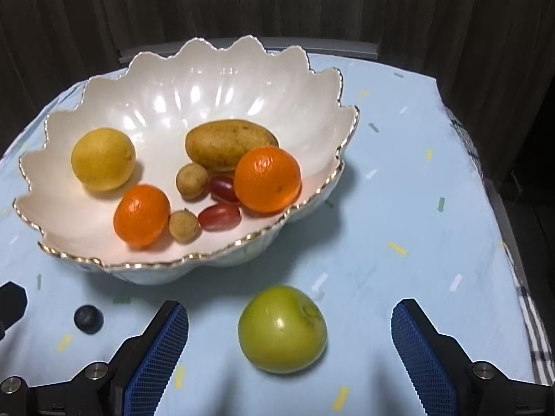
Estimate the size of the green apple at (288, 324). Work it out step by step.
Physical size ≈ 4.6 cm
Edges: (251, 362), (312, 301)
Apparent size = sqrt((312 - 251)^2 + (362 - 301)^2) = 86 px
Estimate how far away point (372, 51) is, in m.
0.59
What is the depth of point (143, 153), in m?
0.29
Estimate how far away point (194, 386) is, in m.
0.17
